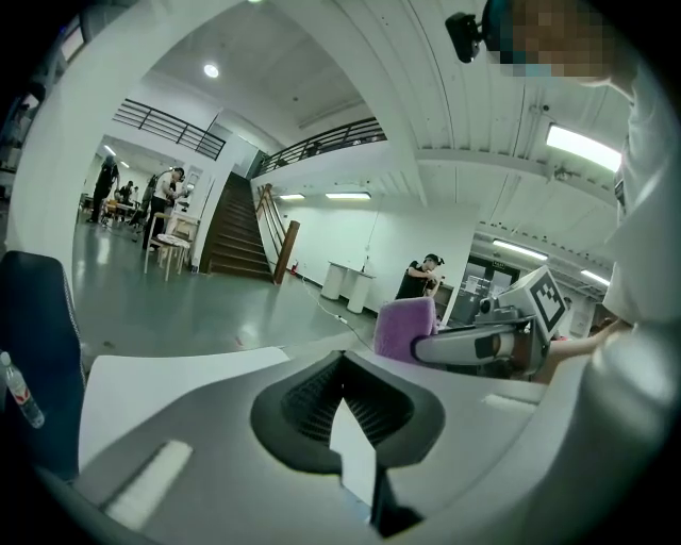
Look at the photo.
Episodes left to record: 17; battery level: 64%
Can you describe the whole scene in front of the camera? A wide fisheye view shows a large indoor space with pale walls, a smooth floor, a staircase and a railed upper level. Several people are standing around the room, and one person is close to the camera on the right. A dark gripper is in the foreground, with a pale surface, a purple object and a device bearing a black-and-white square marker nearby.
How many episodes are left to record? There are 17 episodes left to record.
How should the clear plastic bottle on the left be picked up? Gently around its middle, without squeezing hard.
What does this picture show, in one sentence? It shows a gripper's fisheye view of a bright indoor workspace with a staircase, several people and a purple item near another marked device.
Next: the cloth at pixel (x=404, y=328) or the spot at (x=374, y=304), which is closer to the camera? the cloth at pixel (x=404, y=328)
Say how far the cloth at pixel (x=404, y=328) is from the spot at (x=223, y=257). approx. 312cm
